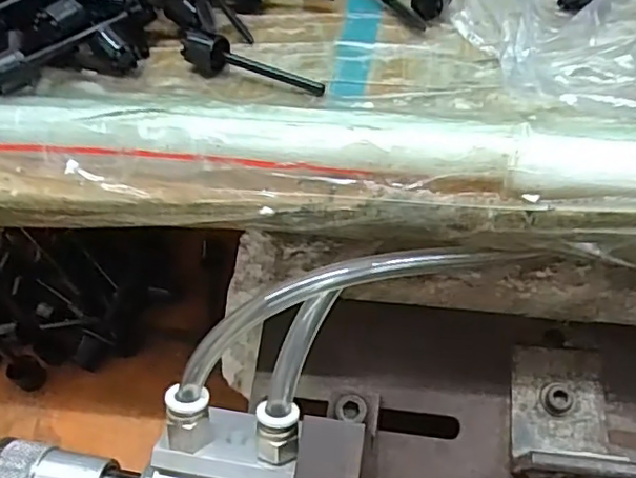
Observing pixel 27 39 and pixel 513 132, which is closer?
pixel 513 132

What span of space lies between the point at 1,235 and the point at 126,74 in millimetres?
183

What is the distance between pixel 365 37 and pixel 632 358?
17.2 cm

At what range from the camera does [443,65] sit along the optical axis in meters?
0.254

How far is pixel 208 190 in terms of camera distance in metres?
0.214

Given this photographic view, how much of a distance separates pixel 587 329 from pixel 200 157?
0.560 ft

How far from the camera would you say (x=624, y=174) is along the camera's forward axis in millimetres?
190

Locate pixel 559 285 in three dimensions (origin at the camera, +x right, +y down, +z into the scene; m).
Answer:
(0.109, 0.021, 0.283)

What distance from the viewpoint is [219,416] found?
21.8 cm

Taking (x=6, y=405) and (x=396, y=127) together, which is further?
(x=6, y=405)

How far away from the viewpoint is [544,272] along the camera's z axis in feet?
0.936

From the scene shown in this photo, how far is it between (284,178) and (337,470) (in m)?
0.094

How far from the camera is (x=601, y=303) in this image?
0.278 metres

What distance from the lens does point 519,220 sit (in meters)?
0.199

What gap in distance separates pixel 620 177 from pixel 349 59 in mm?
118

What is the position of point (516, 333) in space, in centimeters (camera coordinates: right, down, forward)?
(8.4, 4.0, 26.6)

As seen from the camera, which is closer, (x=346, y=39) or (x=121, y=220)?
(x=121, y=220)

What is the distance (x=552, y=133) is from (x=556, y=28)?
78 millimetres

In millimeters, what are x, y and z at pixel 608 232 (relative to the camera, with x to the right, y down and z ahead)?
(91, -2, 197)

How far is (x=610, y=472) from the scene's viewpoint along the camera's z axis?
19.5cm

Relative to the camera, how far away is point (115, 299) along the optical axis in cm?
34.5

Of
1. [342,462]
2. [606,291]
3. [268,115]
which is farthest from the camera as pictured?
[606,291]

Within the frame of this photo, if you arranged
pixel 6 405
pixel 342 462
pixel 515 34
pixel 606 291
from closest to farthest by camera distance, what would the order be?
pixel 342 462
pixel 515 34
pixel 606 291
pixel 6 405
